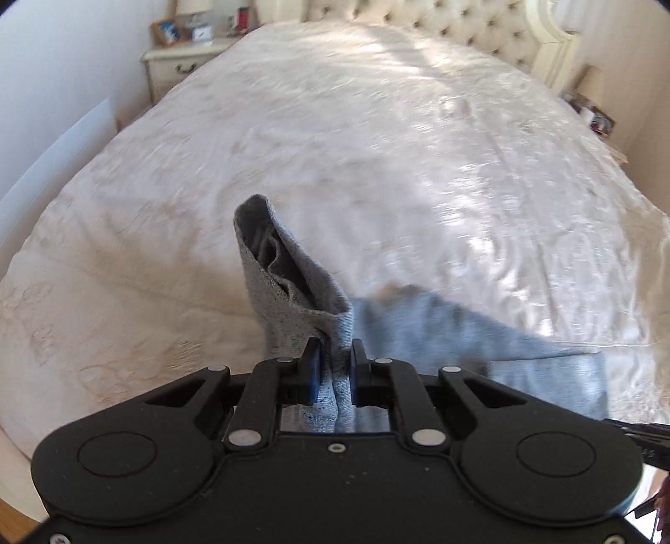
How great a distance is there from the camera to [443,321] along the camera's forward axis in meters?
0.354

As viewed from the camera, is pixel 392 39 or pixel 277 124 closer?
pixel 277 124

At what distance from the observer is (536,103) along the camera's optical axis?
3.423 ft

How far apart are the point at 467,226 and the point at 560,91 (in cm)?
190.8

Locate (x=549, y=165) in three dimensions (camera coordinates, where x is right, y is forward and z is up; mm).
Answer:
(618, 714, 317)

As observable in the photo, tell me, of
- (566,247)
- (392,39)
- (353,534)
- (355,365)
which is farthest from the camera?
(392,39)

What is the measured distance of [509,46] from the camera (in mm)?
1229

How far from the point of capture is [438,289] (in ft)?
1.313

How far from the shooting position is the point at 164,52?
1121 mm

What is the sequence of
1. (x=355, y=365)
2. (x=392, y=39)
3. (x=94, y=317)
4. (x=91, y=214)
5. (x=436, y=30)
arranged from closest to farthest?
(x=355, y=365), (x=94, y=317), (x=91, y=214), (x=392, y=39), (x=436, y=30)

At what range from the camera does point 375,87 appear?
2.649 ft

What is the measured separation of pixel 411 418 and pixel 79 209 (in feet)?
1.843

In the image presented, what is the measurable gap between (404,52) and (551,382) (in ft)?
4.380

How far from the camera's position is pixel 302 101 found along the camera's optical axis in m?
0.671

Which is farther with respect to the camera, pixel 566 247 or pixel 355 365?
pixel 566 247

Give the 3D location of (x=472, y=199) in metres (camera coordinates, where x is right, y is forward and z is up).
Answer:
(0.249, 0.527, 0.138)

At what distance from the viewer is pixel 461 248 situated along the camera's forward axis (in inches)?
17.69

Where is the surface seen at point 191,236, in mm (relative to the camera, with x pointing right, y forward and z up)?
(-198, 381, 50)

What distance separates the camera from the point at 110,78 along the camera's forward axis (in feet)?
3.155

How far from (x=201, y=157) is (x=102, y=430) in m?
0.522

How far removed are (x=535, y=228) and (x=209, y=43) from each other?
167.9 cm

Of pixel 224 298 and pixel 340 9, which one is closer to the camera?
pixel 224 298

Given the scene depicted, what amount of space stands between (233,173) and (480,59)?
4.621 ft
